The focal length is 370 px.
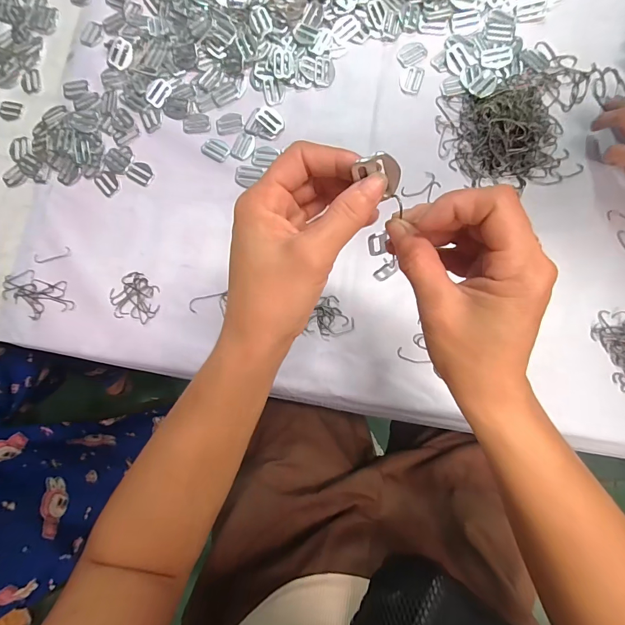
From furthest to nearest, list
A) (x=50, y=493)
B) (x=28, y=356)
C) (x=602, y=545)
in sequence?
(x=28, y=356) → (x=50, y=493) → (x=602, y=545)

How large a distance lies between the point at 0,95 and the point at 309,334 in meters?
0.499

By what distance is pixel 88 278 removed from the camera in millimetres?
415

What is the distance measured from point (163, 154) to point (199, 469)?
35.7 centimetres

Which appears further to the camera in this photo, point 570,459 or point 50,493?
point 50,493

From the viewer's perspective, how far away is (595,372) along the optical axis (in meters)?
0.354

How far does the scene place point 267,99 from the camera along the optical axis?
1.393 ft

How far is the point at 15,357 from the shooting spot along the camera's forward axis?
65.6 cm

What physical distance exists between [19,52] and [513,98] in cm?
59.6

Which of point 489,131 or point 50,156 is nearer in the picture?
point 489,131

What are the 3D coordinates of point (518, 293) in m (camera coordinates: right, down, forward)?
(0.096, -0.009, 0.169)

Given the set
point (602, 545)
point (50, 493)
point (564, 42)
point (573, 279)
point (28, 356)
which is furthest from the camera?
point (28, 356)

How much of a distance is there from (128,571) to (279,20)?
1.805 feet

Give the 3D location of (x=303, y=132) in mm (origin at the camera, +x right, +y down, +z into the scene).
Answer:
(-10, -206, 418)

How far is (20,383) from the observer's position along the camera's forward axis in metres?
0.643

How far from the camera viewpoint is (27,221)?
42.9 cm

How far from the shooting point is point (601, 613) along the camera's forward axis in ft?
0.666

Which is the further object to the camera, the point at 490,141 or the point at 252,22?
the point at 252,22

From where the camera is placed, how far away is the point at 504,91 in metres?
0.393

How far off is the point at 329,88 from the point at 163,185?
0.729 feet

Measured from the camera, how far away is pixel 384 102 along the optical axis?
41.7cm

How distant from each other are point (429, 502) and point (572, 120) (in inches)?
17.53

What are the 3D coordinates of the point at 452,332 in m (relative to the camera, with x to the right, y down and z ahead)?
(0.071, 0.010, 0.185)
